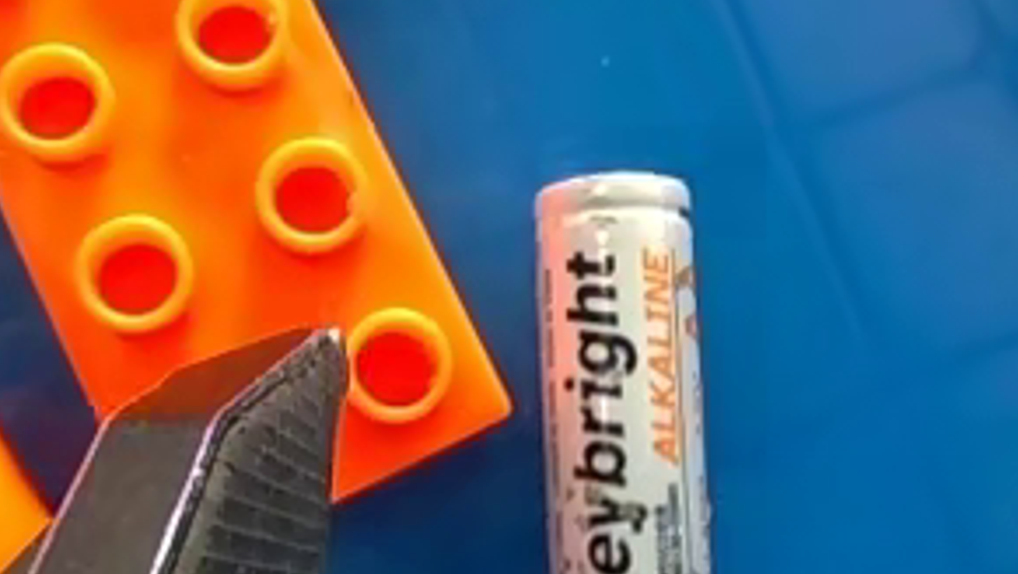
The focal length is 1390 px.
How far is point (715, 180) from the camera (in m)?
0.14
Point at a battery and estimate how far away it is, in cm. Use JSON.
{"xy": [631, 456], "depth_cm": 12.0}
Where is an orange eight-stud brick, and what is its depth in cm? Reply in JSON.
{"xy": [187, 106], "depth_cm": 11.4}
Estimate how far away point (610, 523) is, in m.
0.12
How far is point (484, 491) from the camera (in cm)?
13.2
